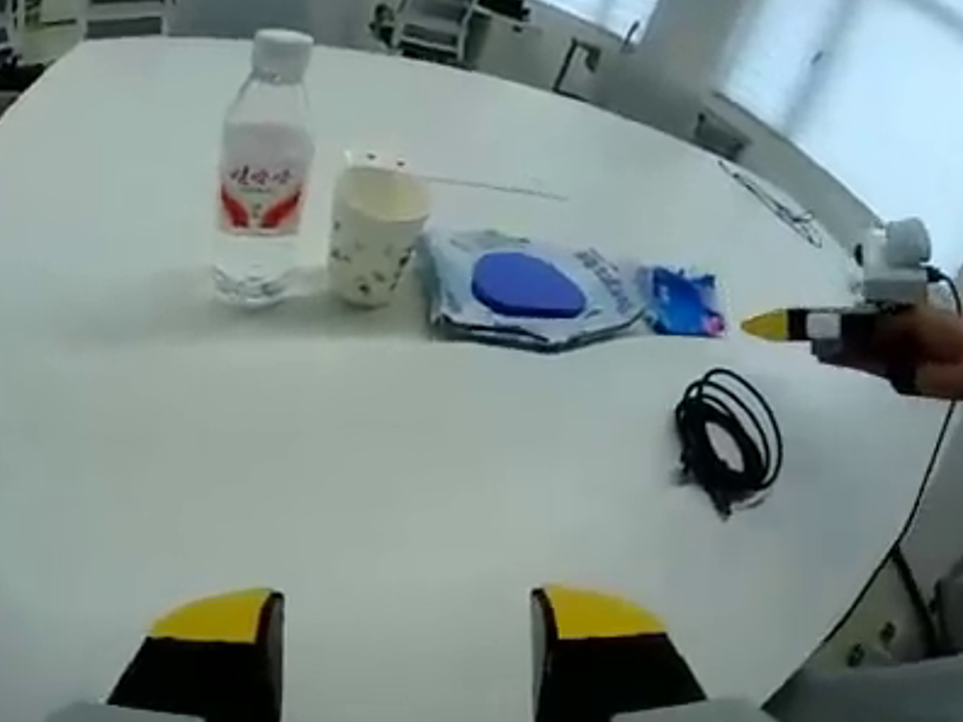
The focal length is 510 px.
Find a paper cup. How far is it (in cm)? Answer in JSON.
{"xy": [380, 202], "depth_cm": 31.1}
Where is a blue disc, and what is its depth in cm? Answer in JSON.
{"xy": [516, 283], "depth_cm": 41.5}
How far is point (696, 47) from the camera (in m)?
2.224
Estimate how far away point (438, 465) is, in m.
0.286
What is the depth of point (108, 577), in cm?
19.1
